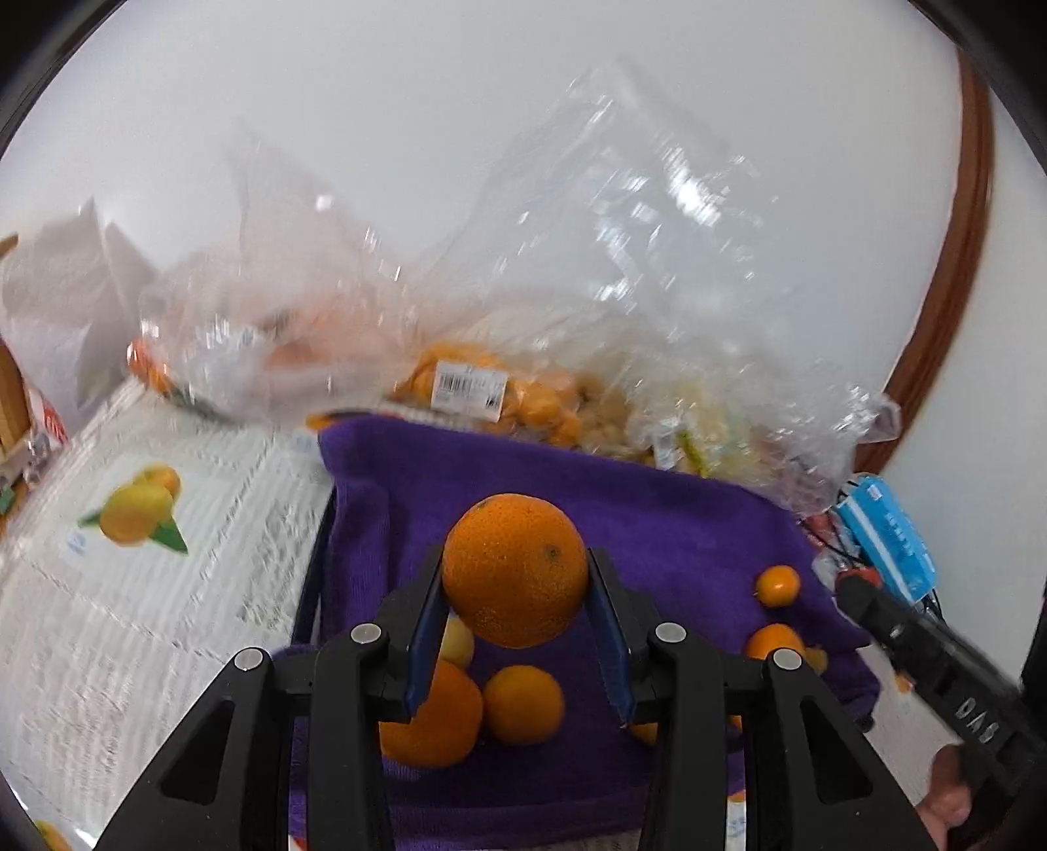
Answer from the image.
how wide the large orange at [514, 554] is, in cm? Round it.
4 cm.
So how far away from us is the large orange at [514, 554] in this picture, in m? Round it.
0.10 m.
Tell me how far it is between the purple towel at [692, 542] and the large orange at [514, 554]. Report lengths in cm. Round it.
23 cm.
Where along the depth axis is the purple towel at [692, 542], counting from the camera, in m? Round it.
0.28 m.
